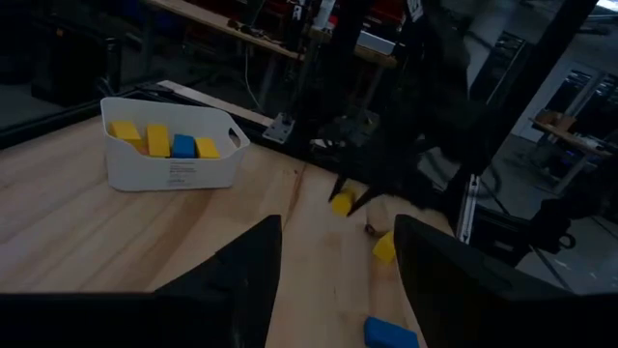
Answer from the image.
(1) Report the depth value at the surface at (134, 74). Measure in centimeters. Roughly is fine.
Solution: 289 centimeters
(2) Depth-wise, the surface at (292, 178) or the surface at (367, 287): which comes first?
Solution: The surface at (367, 287)
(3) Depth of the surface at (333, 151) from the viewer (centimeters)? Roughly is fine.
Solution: 73 centimeters
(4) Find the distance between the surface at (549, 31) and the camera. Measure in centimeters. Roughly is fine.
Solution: 53 centimeters
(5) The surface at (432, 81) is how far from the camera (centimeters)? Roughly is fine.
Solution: 39 centimeters
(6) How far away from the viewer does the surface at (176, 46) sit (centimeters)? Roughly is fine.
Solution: 380 centimeters
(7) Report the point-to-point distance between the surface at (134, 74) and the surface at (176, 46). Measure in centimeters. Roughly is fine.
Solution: 111 centimeters
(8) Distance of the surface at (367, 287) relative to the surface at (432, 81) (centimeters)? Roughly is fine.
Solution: 28 centimeters
